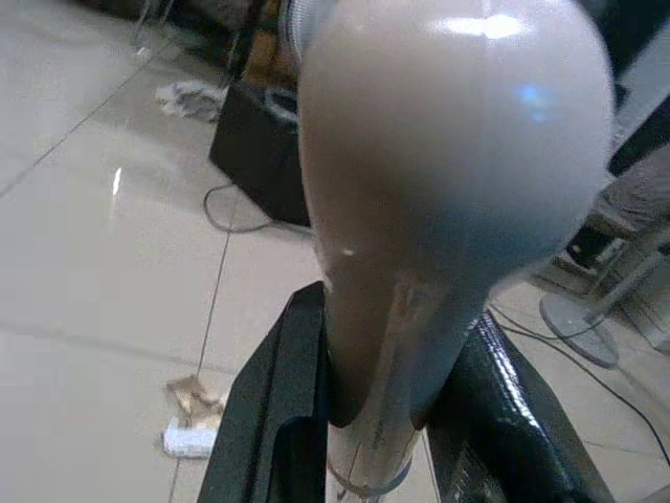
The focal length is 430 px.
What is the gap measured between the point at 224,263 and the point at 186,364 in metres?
0.315

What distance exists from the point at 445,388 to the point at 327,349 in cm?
2.1

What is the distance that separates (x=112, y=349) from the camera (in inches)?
31.75

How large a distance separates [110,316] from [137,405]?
0.201m

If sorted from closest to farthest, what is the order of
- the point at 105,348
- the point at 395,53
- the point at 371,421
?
the point at 395,53, the point at 371,421, the point at 105,348

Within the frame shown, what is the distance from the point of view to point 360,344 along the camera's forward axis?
0.207 ft

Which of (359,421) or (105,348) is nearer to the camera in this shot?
(359,421)

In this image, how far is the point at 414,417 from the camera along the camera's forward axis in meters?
0.077

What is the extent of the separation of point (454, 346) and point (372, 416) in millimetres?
23

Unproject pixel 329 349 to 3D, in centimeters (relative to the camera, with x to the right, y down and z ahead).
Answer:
(-0.2, 1.6, 7.0)

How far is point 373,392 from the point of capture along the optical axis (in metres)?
0.069

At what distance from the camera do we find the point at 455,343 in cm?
6.2

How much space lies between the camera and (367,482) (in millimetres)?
100

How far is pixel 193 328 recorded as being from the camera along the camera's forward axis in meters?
0.913

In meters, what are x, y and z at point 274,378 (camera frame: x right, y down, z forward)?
(-0.010, 0.019, 0.064)

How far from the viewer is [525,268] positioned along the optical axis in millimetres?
69

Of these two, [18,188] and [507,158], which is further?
[18,188]
